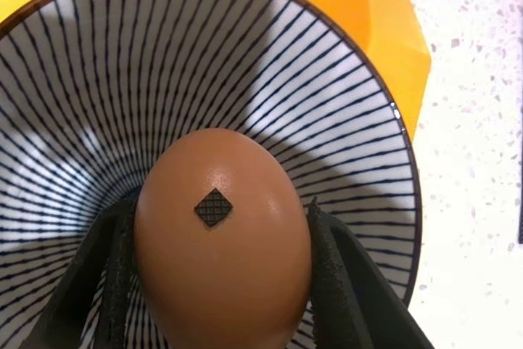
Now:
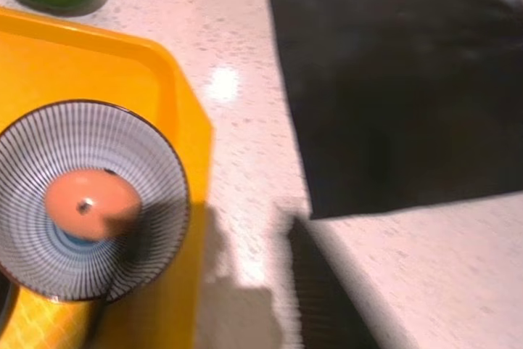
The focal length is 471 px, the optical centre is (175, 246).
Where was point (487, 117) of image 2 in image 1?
out of view
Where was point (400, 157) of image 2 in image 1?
out of view
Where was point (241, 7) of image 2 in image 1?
out of view
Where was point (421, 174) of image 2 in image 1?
out of view
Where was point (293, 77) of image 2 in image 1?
out of view
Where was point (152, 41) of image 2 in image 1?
out of view
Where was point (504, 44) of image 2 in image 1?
out of view
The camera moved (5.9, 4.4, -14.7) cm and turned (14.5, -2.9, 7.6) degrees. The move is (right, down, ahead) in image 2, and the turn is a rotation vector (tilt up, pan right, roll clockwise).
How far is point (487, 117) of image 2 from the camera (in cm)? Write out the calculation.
In image 1: out of view, so can't triangulate
Depth by eye ~ 37.9 cm
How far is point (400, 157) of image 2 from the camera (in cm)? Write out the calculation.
In image 1: out of view, so can't triangulate
Depth by eye ~ 35.4 cm
